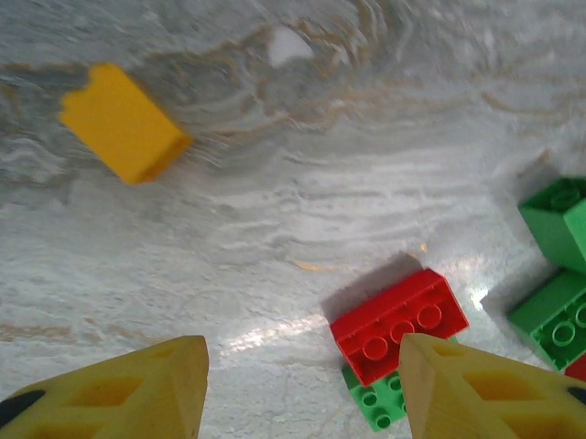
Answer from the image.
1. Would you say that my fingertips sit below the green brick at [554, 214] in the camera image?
yes
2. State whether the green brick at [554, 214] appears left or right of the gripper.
right
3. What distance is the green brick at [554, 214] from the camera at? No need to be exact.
18 centimetres
